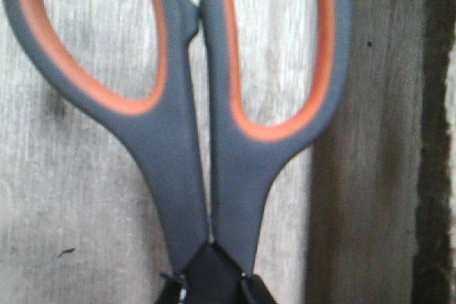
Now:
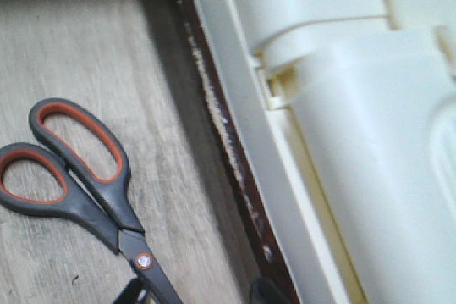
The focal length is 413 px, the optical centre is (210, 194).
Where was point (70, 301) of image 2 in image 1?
[48, 290]
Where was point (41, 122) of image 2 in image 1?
out of view
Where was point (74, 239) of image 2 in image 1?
[91, 193]
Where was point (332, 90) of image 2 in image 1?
out of view
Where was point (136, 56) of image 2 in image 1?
out of view
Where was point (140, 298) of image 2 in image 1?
on the gripper
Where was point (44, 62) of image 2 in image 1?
out of view
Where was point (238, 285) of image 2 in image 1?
out of view
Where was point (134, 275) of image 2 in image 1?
[161, 284]
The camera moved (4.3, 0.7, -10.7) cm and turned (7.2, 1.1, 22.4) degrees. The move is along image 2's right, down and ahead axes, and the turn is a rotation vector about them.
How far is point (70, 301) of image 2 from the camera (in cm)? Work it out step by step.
Same point in image 1: (48, 290)
Lens distortion: small
Without the rotation = (48, 290) rotated by (-7.2, -1.1, -22.4) degrees = (93, 406)
Disparity in y = 406 - 301 = 105 px
Pixels from centre = 406 - 194 = 212 px
Depth = (focal length * move down - pixels from centre * move ahead) / disparity = (413 * 0.7 - 212 * (-10.7)) / 105 = (289.1 - (-2268.4)) / 105 = 2557.5 / 105 = 24.4 cm
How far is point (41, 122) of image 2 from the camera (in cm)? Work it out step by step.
Same point in image 1: out of view, so can't triangulate
Depth by eye: about 26.1 cm
